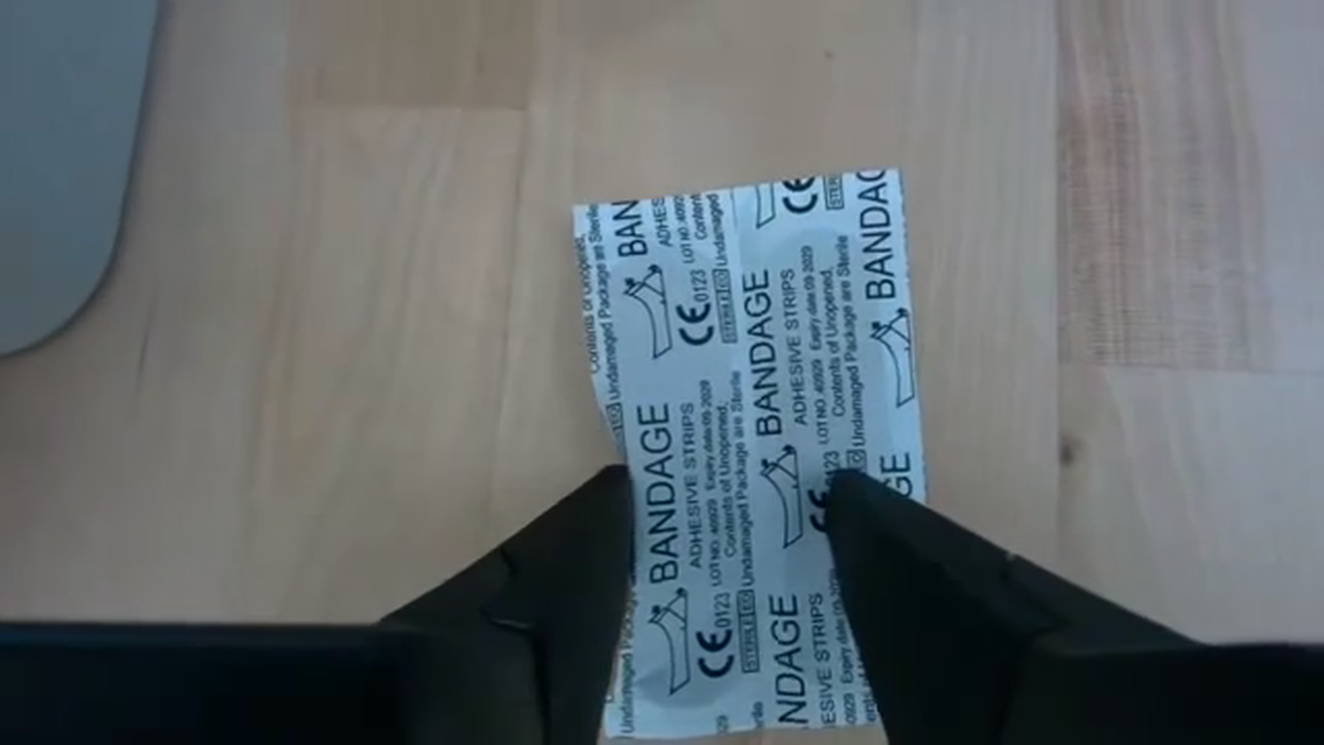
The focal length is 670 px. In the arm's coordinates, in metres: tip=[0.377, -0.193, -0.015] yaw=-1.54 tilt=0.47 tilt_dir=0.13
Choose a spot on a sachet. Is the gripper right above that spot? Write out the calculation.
Sachet: at (787, 311)
Spot straight below the gripper: (729, 496)
Error right in the picture ≈ 0.008 m
Error up in the picture ≈ 0.028 m
Picture right, in the arm's axes = (cos(yaw), sin(yaw)) = (cos(-1.54), sin(-1.54)) = (0.031, -1.000)
Picture up, in the arm's axes = (-sin(yaw), cos(yaw)) = (1.000, 0.031)
Move = error right × picture right + error up × picture up = 0.008 × (0.031, -1.000) + 0.028 × (1.000, 0.031) = (0.028, -0.007) m
Goal = tip + move = (0.377, -0.193) + (0.028, -0.007) = (0.405, -0.200) m
Length of the move = √(0.028² + (-0.007)²) = 0.029 m
Lined up (within 0.02 m)? 0.029 ≥ 0.02, so no
